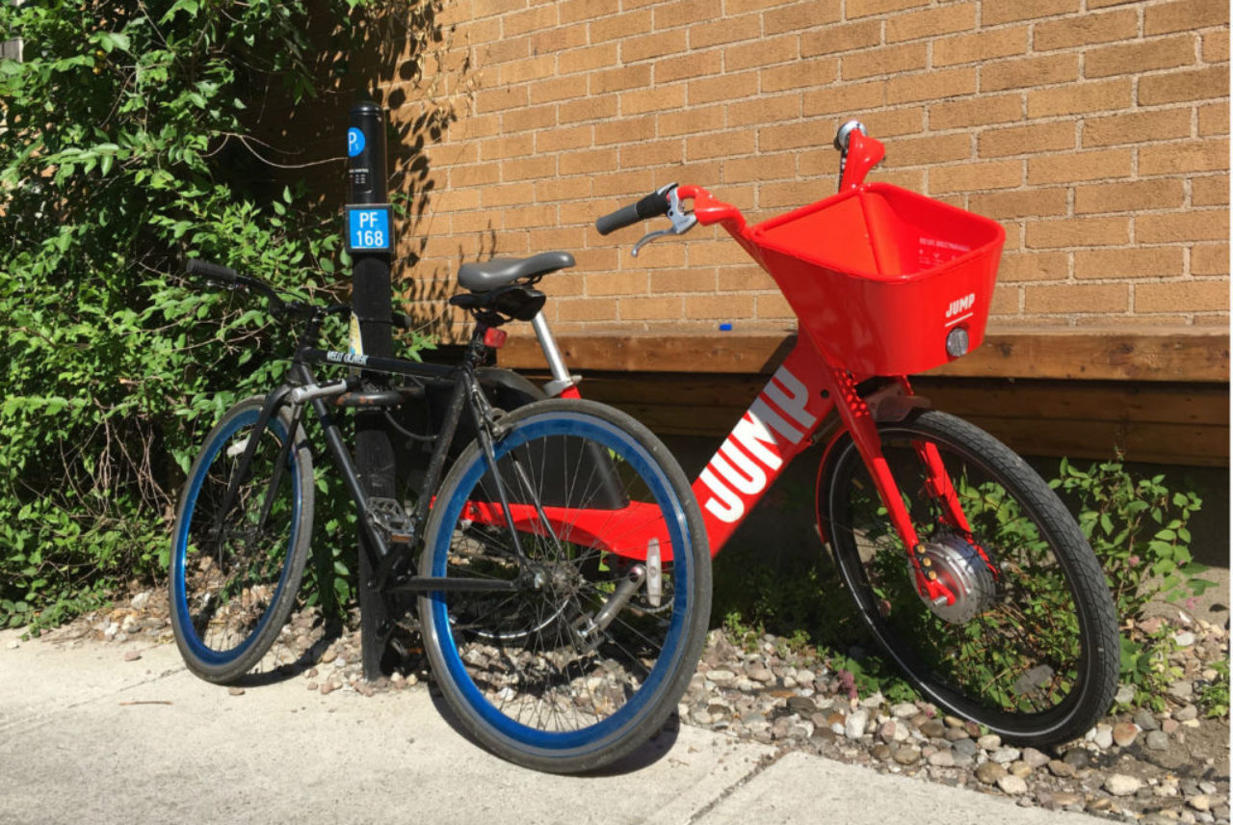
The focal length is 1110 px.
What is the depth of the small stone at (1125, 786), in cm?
261.5
